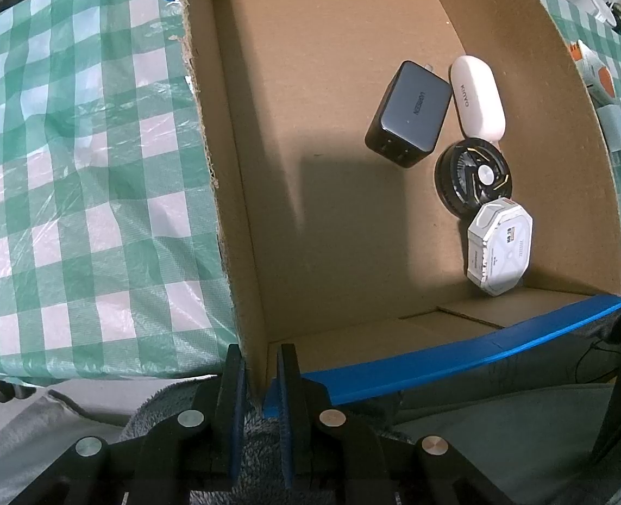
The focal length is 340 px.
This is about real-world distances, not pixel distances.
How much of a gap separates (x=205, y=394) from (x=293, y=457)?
0.119 feet

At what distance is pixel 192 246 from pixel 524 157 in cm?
26.0

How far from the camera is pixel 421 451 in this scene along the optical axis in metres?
0.064

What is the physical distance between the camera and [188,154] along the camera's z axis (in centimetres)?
22.5

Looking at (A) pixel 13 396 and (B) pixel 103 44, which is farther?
(A) pixel 13 396

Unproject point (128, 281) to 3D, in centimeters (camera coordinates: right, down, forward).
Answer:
(-13.0, 2.0, 21.3)

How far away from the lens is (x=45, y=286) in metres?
0.204

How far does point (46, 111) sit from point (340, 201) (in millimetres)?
264

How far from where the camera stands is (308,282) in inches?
8.74

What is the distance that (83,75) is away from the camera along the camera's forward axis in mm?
209

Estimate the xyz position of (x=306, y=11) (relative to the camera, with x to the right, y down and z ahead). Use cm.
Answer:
(0.5, -20.4, 23.0)

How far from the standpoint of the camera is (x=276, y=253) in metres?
0.220

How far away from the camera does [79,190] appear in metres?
0.212

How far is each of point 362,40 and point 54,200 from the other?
284mm

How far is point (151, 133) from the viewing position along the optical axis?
0.725ft

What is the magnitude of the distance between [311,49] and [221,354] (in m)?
0.241

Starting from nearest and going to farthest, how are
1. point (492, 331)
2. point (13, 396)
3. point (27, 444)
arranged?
point (492, 331), point (27, 444), point (13, 396)

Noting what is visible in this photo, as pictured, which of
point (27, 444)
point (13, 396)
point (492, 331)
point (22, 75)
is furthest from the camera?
point (13, 396)

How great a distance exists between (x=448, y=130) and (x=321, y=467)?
0.252m

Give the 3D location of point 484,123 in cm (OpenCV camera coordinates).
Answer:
(13.1, -9.4, 21.0)

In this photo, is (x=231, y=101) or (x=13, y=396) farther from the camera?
(x=13, y=396)

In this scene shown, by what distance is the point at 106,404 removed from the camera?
0.525m
